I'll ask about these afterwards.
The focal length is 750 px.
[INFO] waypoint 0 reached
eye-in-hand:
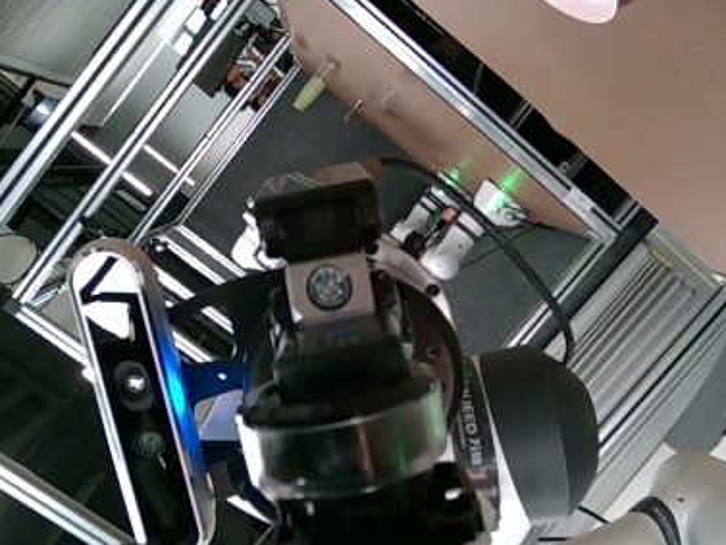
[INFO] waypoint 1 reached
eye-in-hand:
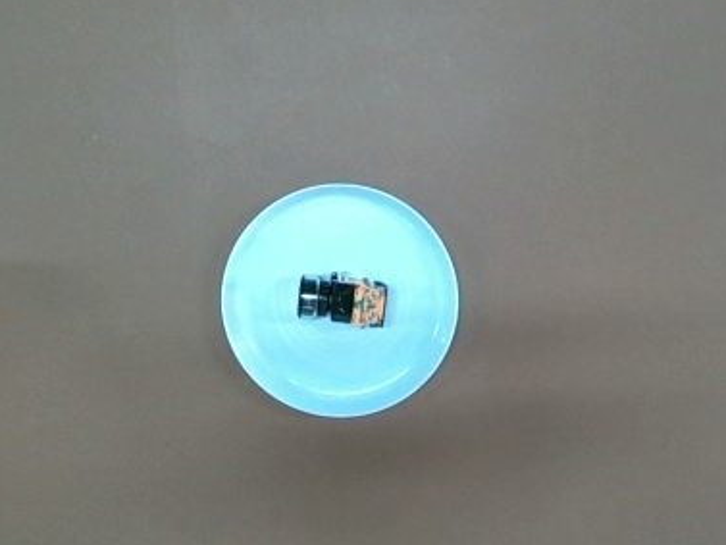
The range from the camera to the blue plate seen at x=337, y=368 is 60.4 cm.
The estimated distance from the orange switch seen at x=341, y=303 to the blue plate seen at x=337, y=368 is 6.3 cm.
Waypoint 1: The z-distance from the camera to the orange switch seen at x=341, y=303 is 57.3 cm.
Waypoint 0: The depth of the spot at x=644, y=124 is 101.7 cm.
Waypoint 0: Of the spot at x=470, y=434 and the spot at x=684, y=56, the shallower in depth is the spot at x=470, y=434.
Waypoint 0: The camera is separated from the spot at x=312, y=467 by 23.5 cm.
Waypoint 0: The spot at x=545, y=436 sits 38.1 cm from the camera.
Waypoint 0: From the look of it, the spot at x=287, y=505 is 24.7 cm from the camera.
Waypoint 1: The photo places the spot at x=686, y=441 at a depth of 61.3 cm.
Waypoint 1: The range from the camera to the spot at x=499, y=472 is 61.8 cm.
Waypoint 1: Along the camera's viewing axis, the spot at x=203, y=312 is 60.5 cm out.
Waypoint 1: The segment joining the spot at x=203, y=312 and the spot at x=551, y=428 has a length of 30.2 cm.
